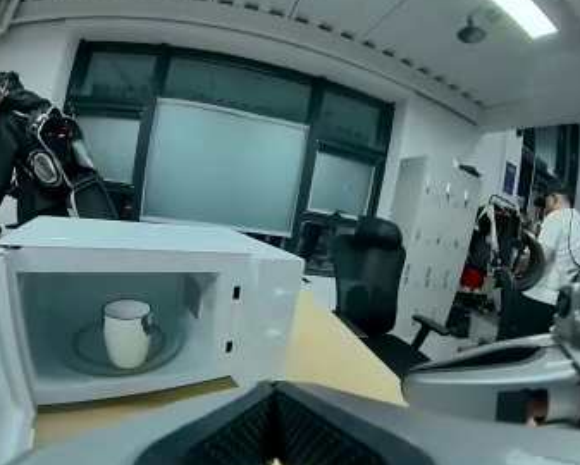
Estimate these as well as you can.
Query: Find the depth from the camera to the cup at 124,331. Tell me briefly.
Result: That's 1.0 feet.
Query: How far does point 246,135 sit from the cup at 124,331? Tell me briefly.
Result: Estimated: 8.5 feet.
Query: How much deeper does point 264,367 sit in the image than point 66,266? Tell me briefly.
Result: Point 264,367 is 0.6 feet farther back.
